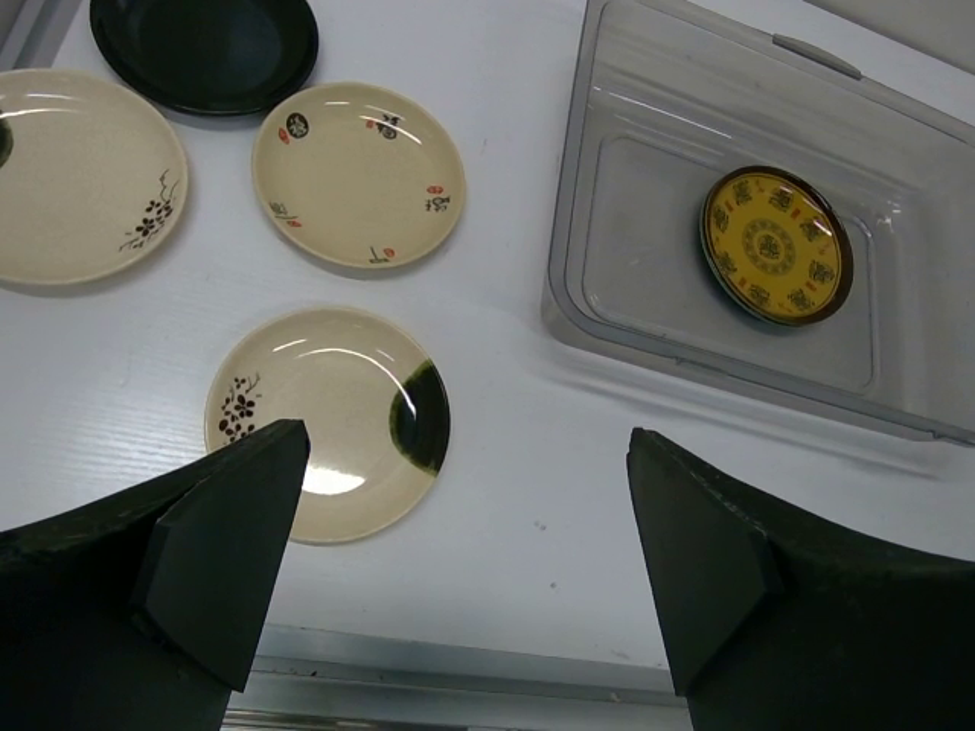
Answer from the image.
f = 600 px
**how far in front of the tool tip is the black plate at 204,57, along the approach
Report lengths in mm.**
365 mm

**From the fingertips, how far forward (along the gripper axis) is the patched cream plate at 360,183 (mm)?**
305 mm

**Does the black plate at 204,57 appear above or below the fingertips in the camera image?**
above

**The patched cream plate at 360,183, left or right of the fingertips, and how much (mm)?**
left: 91 mm

